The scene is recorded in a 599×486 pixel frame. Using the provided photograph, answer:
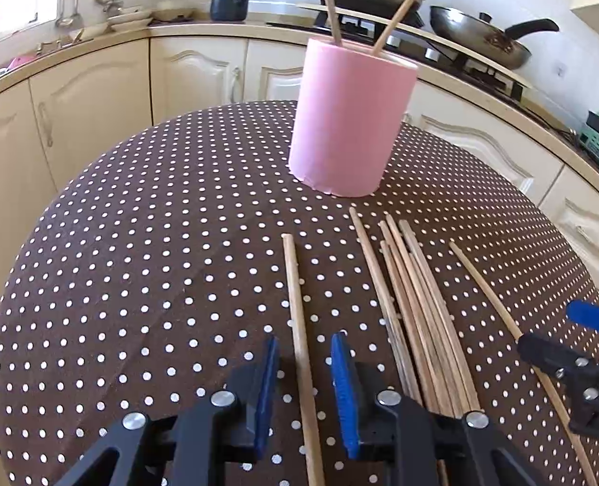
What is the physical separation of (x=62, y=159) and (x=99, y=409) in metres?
0.874

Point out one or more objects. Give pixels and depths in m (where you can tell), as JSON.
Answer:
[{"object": "round table", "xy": [133, 283], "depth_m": 0.137}, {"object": "pan", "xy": [484, 42]}, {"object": "pink holder", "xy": [349, 118], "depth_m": 0.179}]

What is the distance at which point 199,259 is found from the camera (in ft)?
0.513

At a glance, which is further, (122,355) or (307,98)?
(307,98)

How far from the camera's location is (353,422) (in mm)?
68

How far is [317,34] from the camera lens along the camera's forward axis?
21.08 inches

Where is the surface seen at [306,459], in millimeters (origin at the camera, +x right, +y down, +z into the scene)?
(3, 85, 93)

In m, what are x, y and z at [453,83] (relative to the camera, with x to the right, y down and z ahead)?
(0.309, -0.334, 0.474)

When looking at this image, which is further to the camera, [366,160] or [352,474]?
[366,160]

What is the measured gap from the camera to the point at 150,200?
0.185 metres

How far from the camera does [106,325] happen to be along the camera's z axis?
0.385 feet

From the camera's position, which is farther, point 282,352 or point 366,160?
point 366,160

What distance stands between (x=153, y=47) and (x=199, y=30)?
0.706ft

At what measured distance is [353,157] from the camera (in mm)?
200

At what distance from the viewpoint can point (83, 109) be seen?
619 mm

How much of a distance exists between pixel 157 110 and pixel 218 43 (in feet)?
1.220

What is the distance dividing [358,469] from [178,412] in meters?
0.078

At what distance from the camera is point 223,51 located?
64.9 cm
